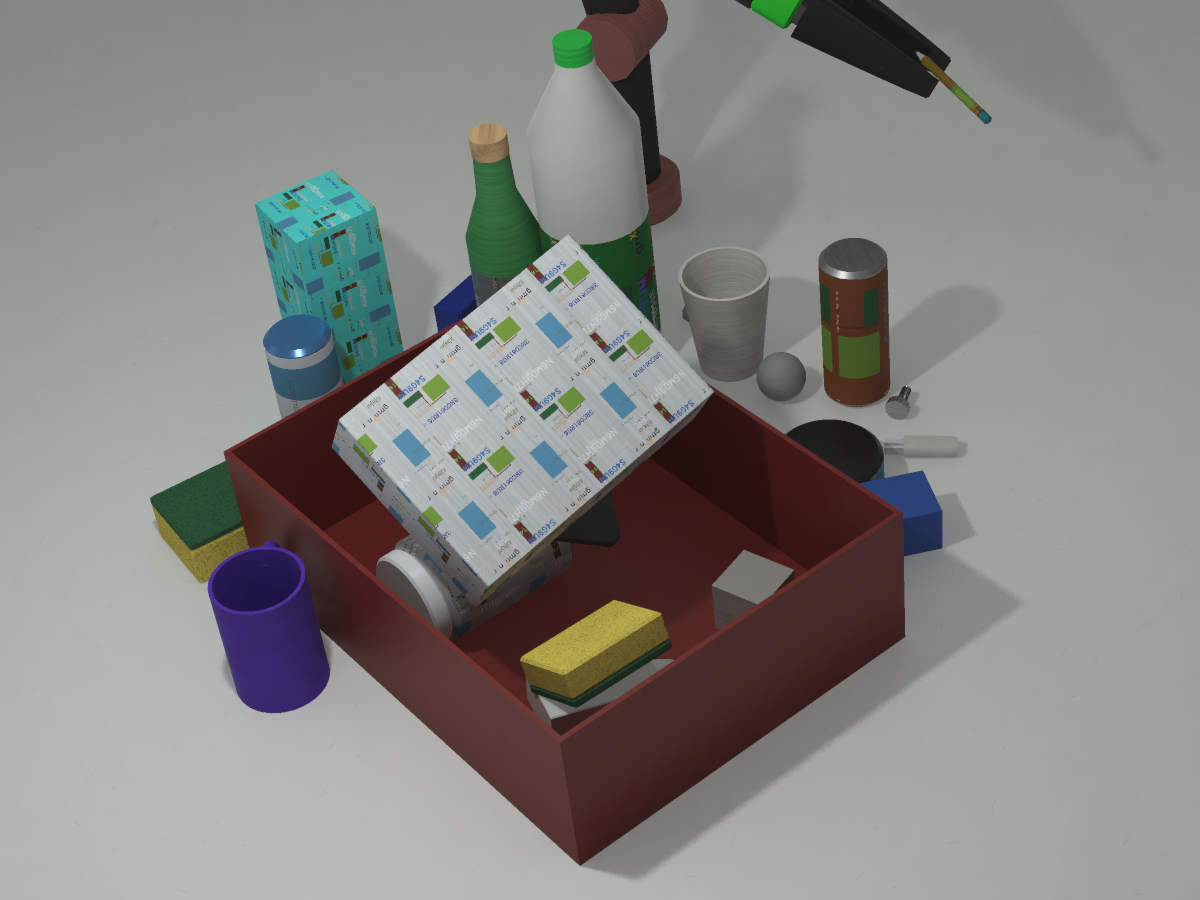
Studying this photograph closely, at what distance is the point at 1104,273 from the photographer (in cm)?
194.1

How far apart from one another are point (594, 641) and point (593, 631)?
1.7cm

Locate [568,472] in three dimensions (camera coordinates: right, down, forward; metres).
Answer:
(-0.021, 0.015, 1.562)

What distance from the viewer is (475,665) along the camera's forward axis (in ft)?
4.896

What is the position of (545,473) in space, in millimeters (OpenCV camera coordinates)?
(-37, 16, 1559)

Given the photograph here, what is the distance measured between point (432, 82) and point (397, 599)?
2.874 feet

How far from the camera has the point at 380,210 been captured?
2123 mm

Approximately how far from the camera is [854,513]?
63.23 inches

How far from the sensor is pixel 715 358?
6.115ft

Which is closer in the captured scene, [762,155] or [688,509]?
[688,509]

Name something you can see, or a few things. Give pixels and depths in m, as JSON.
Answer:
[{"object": "pen", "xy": [954, 88], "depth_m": 1.848}, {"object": "mug", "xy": [273, 637], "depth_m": 1.597}]

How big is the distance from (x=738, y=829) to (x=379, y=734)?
271mm

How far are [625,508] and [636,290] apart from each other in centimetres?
17.9

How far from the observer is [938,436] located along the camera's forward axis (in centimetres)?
178.4

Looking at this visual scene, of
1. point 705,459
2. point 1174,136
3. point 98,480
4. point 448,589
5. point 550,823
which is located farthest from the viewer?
point 1174,136

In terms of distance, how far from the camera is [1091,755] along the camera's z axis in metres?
1.539

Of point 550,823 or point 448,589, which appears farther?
point 448,589

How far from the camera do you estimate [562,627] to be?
1678 millimetres
